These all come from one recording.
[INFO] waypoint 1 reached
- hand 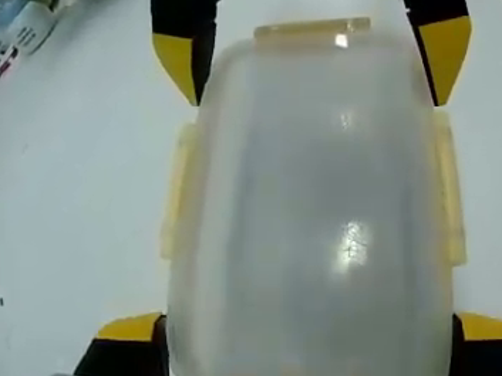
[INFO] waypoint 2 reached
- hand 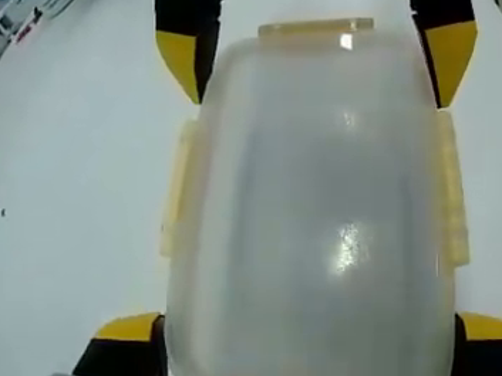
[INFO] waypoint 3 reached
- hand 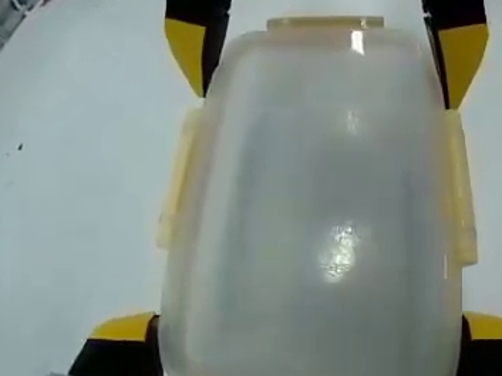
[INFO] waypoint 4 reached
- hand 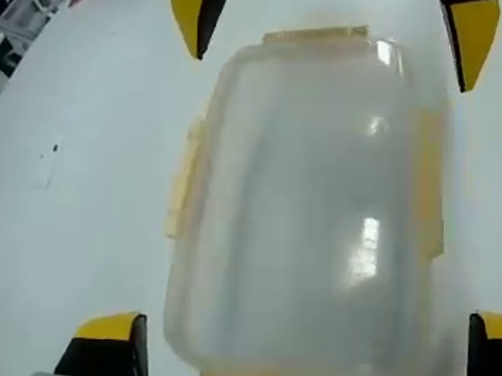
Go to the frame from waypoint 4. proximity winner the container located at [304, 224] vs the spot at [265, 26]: the container located at [304, 224]
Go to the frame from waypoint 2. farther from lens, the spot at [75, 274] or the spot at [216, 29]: the spot at [75, 274]
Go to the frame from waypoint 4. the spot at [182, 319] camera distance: 19.7 cm
